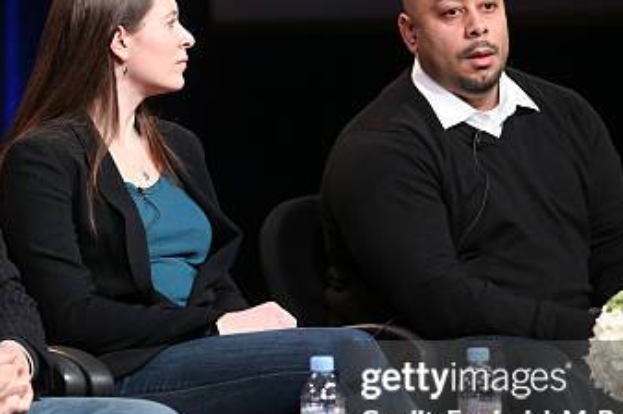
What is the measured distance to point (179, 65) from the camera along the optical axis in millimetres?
7150

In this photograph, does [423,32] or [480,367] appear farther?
[423,32]

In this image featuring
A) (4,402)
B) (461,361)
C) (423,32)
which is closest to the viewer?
(4,402)

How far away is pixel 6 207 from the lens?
265 inches

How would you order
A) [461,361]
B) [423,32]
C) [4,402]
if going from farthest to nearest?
[423,32] → [461,361] → [4,402]

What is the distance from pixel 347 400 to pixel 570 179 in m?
1.84

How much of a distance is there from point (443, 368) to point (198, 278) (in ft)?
2.29

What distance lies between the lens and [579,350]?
6.77 meters

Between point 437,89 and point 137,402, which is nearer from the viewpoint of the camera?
point 137,402

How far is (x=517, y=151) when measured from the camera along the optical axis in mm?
7802

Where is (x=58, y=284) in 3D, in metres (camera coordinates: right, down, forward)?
(-0.44, 0.14, 6.58)

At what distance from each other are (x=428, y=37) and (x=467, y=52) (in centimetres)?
14

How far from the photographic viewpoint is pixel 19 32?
38.5 ft

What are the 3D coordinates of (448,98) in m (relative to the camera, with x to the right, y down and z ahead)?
(0.28, -0.22, 7.81)

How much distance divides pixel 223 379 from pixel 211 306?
2.62 feet

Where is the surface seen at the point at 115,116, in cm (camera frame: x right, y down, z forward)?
(-37, -17, 710)

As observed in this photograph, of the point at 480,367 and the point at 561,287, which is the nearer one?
the point at 480,367

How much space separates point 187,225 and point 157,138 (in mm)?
271

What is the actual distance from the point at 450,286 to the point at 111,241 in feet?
2.67

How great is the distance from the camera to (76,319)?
6.55 meters

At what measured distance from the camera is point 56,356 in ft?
20.5

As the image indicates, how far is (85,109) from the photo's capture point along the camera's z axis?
23.1 feet

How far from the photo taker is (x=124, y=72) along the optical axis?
7094 millimetres
